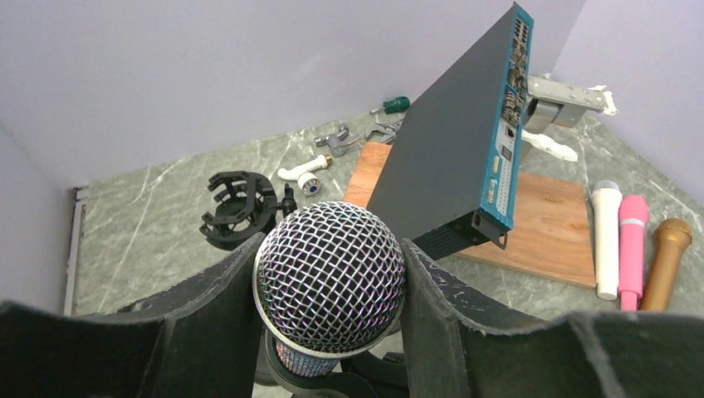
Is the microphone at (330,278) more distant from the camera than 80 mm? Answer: yes
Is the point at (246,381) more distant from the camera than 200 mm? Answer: no
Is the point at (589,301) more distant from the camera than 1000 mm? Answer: no
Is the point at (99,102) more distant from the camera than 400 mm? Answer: yes
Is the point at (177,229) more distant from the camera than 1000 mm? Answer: no
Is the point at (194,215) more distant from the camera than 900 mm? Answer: no
